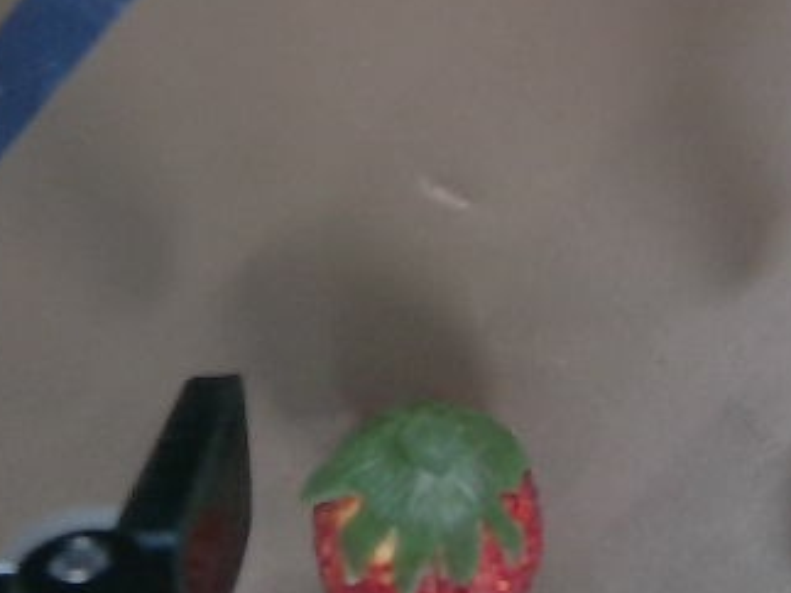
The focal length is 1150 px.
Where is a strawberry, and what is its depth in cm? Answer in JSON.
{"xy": [424, 498], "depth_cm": 14.7}
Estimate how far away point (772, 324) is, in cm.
15.8
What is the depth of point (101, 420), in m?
0.164
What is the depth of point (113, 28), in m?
0.137
